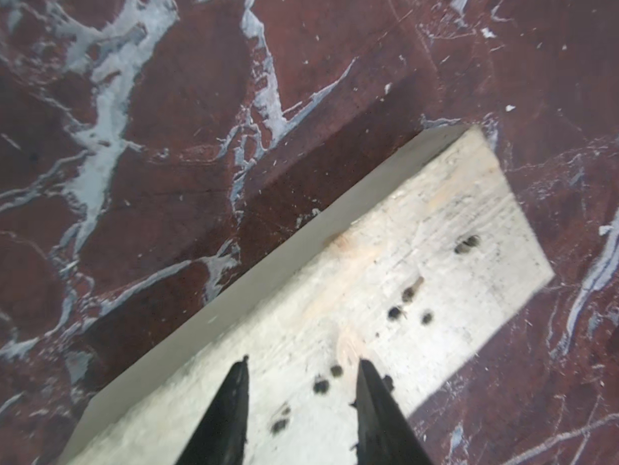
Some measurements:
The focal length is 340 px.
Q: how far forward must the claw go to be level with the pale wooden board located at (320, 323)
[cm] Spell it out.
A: Three centimetres.
